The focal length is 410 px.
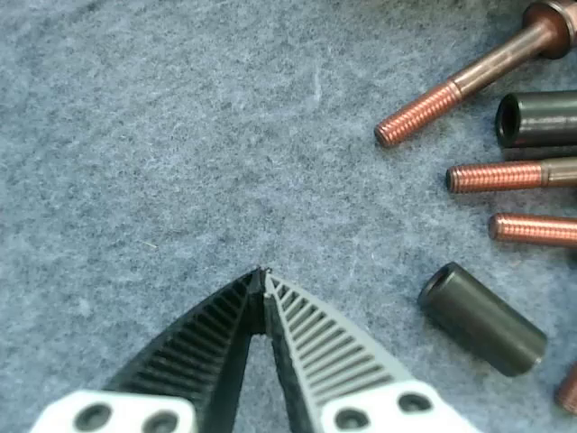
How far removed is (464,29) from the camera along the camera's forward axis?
0.146 metres

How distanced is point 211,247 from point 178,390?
0.217ft

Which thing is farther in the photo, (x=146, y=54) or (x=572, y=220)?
(x=146, y=54)

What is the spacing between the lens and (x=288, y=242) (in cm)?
14.1

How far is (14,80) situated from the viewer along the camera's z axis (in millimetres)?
158

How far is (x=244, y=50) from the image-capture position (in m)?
0.152

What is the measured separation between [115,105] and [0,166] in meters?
0.049

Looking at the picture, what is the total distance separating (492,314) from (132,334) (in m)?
0.116

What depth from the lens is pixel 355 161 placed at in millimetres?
143

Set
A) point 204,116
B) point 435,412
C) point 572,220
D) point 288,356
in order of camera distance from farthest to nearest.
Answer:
point 204,116, point 572,220, point 288,356, point 435,412

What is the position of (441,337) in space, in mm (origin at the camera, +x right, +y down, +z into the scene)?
(50, 40, 133)

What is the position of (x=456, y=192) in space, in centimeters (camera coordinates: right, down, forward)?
(5.6, -0.8, 13.6)

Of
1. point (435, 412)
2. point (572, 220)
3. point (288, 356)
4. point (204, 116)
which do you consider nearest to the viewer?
point (435, 412)

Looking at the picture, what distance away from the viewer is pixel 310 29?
0.151 meters

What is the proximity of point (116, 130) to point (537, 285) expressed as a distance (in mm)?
156

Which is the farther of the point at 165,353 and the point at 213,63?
the point at 213,63

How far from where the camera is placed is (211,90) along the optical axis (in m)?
0.151

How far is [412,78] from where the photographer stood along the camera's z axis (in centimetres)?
14.5

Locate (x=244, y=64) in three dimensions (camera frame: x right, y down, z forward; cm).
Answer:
(-1.6, -5.6, 15.1)

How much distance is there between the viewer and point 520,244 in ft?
0.444

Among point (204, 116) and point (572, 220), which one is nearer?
point (572, 220)

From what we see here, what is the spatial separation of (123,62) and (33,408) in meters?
0.128

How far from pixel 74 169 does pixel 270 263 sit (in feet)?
0.266
